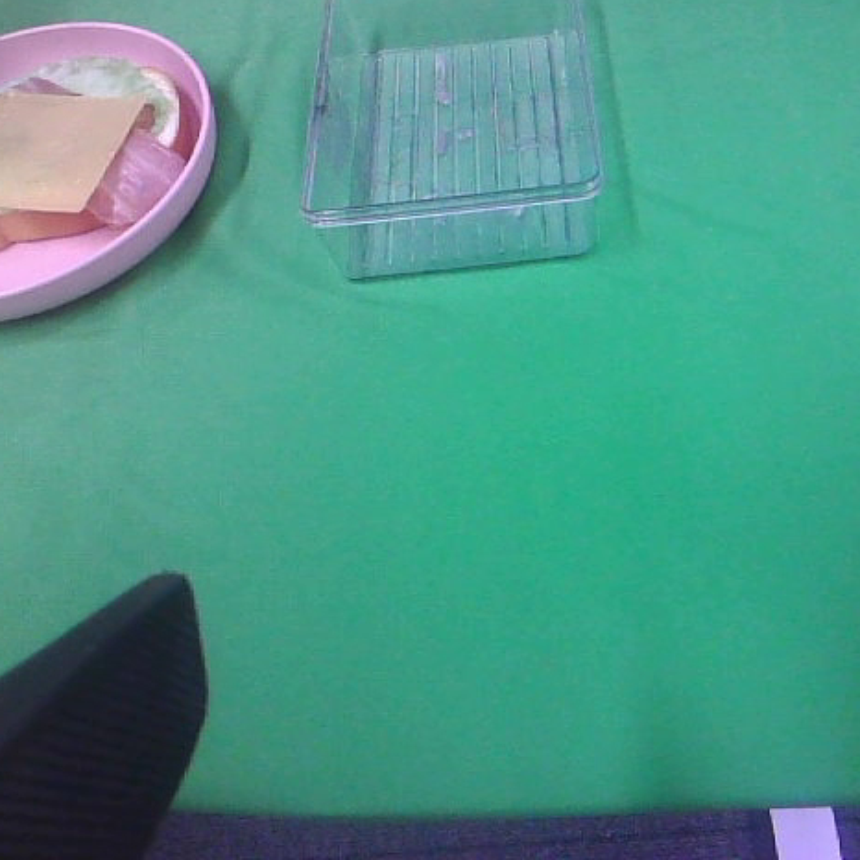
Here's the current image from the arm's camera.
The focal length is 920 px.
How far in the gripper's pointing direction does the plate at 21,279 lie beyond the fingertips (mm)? approximately 339 mm
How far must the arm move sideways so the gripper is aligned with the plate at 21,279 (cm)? left 24.0 cm
